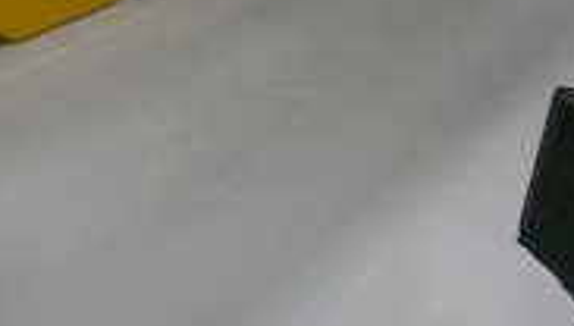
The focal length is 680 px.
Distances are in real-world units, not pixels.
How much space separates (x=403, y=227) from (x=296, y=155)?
0.04 metres

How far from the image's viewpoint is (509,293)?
0.19 m

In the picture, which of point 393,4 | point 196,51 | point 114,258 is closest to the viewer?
point 114,258

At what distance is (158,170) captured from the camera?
201mm

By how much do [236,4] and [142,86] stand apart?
0.07 metres

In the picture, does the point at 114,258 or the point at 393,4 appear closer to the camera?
the point at 114,258

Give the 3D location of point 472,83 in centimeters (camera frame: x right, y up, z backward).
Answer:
(6.5, 2.9, -26.5)

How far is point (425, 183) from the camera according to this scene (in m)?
0.22

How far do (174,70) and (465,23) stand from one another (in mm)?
129

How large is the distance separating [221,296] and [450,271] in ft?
0.20

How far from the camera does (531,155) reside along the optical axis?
237mm

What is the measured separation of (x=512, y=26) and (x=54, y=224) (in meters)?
0.21

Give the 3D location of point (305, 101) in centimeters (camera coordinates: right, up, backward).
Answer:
(0.5, 2.1, -24.0)

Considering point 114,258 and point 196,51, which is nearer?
point 114,258

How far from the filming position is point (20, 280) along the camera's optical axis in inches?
6.38

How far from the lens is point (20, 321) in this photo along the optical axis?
6.05 inches

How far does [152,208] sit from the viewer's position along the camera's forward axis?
190 millimetres

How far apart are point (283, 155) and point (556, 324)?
0.09 metres

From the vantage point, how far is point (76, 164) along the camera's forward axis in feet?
0.65

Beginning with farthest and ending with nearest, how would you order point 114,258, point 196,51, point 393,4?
point 393,4
point 196,51
point 114,258

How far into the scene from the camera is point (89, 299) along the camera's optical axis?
16.2 centimetres

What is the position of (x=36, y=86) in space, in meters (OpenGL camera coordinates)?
(-0.086, 0.027, -0.223)
